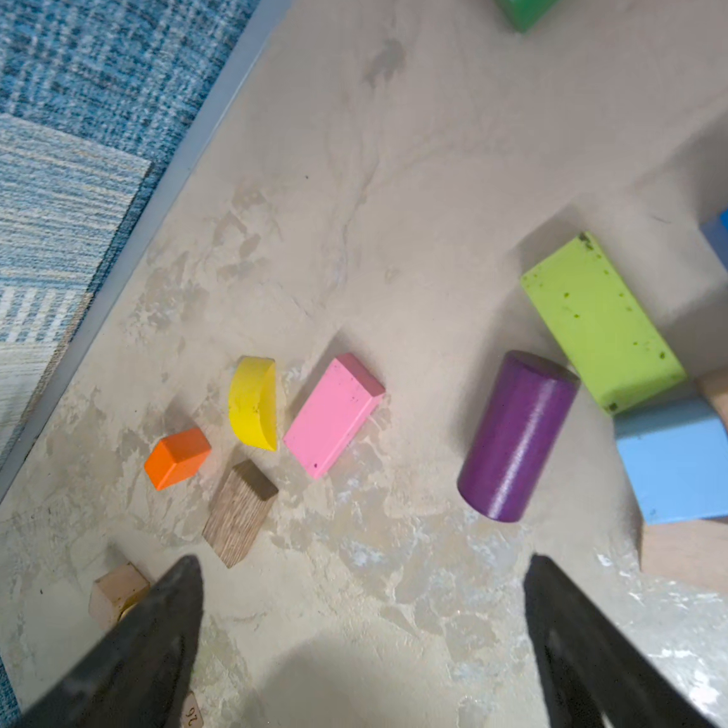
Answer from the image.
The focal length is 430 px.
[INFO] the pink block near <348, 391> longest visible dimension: 2.4in
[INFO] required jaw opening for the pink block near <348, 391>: 1.2in
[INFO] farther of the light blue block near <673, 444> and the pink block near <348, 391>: The pink block
